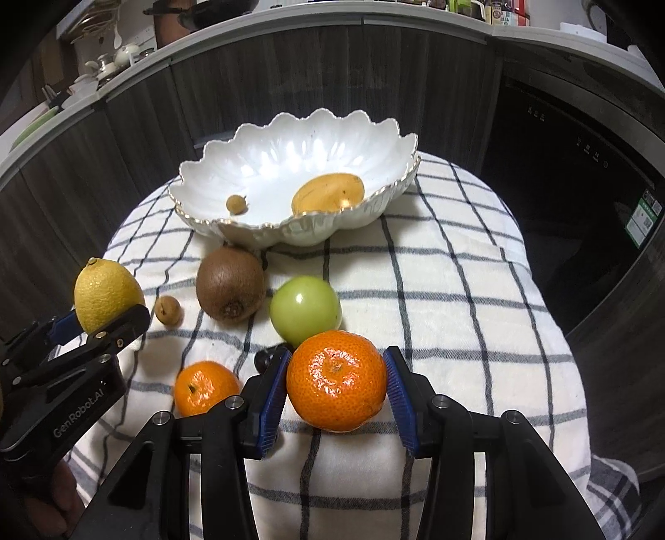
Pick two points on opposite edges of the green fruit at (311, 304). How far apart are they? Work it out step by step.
True size ~ 4.6 cm
Edges: (272, 323), (336, 293)
Size in pixels = sqrt((336 - 272)**2 + (323 - 293)**2) = 71 px
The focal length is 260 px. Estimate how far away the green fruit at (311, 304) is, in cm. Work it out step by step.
Depth = focal length * true size / size in pixels = 260 * 4.6 / 71 = 16.8 cm
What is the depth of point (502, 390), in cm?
14.7
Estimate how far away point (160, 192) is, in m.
0.36
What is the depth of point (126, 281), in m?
0.12
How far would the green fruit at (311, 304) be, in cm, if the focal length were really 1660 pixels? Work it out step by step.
Depth = focal length * true size / size in pixels = 1660 * 4.6 / 71 = 107.5 cm
